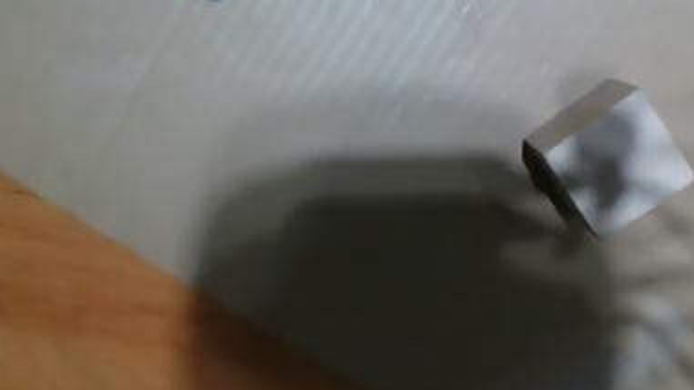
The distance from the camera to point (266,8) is 391 millimeters.
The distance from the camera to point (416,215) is 408 millimeters.
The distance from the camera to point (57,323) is 428 millimeters.
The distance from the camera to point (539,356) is 421 millimeters.
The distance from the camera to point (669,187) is 350 millimeters.
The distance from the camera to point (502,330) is 419 millimeters.
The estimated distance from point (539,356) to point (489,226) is 75 millimeters.
